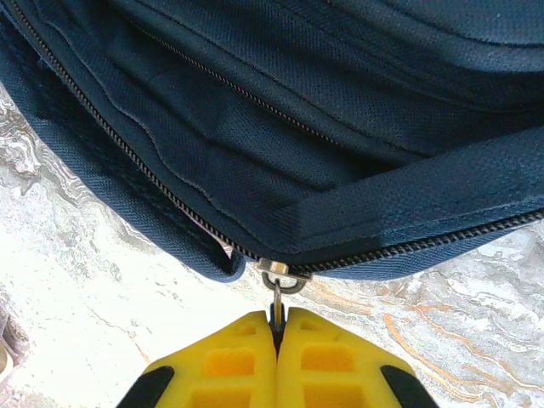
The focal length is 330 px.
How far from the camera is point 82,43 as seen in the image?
0.12 m

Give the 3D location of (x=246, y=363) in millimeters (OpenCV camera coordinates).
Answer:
(-6, 34, 71)

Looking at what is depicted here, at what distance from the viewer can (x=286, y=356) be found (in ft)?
0.22

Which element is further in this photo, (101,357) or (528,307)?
(101,357)

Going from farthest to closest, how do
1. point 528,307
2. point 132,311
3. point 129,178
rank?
point 132,311
point 528,307
point 129,178

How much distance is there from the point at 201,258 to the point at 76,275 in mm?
129

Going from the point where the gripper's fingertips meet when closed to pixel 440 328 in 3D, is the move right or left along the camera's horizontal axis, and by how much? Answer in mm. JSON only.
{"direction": "right", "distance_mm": 76}

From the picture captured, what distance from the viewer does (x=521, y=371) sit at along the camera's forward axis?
14.4 centimetres

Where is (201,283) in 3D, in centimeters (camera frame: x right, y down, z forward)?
(-3.8, 4.2, 17.7)

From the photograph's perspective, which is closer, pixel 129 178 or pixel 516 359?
pixel 129 178

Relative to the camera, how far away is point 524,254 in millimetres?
145

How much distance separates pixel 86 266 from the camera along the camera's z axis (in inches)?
7.57

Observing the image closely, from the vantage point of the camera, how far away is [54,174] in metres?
0.20

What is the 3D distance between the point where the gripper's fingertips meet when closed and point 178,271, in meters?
0.10

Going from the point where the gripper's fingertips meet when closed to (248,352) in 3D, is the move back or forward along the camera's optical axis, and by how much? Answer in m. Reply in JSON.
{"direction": "back", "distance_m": 0.022}

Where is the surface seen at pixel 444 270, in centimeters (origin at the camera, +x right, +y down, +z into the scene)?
(7.8, 3.0, 15.1)

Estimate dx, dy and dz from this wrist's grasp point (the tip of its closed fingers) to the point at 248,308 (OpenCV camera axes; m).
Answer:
(-0.014, 0.018, 0.077)

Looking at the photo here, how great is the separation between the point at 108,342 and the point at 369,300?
0.482ft

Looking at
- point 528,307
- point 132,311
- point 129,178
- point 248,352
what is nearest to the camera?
point 248,352

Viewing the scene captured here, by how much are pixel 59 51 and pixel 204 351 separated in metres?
0.12

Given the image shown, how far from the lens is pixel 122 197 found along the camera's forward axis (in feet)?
0.37

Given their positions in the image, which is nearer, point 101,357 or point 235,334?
point 235,334

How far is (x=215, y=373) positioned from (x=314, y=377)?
0.02 metres

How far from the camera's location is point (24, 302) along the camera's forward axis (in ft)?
0.66

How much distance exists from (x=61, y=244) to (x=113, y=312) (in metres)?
0.05

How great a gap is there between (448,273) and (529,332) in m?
0.04

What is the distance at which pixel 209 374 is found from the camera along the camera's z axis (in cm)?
6.7
